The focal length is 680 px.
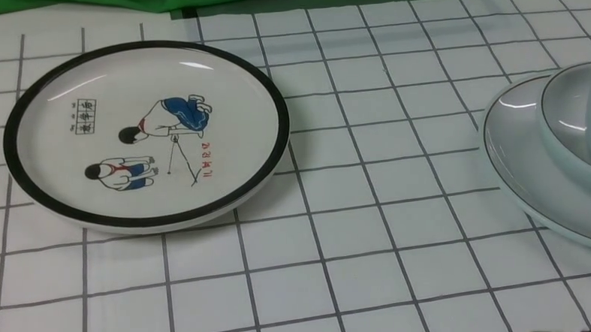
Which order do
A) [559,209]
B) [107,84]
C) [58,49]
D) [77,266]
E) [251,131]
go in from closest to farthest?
[77,266] → [559,209] → [251,131] → [107,84] → [58,49]

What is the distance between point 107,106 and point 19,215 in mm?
108

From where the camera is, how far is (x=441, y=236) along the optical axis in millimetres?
433

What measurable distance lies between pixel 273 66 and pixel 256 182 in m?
0.152

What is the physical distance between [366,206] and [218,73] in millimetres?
160

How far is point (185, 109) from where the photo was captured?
1.652 feet

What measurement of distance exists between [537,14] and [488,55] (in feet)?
0.283

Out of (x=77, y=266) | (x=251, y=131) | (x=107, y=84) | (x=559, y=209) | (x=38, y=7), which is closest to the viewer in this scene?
(x=77, y=266)

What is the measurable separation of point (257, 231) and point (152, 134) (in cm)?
11.3

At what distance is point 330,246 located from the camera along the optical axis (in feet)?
1.393

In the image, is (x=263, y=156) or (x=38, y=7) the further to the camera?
(x=38, y=7)

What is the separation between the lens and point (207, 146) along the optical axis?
0.477 meters

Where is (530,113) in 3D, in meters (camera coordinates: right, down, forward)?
(0.173, -0.039, 0.498)

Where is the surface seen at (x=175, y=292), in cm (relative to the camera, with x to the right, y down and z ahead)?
(-7.1, 7.5, 39.7)

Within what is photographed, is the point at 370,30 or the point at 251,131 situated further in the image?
the point at 370,30

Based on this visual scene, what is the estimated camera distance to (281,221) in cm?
43.8

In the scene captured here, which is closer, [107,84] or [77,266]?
[77,266]

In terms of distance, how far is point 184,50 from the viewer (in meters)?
0.530

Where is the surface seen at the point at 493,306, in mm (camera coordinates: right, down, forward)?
(118, 83, 397)

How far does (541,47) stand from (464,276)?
0.868 ft

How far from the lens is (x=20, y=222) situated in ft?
1.415

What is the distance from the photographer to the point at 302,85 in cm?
53.7

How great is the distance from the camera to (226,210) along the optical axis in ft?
1.371
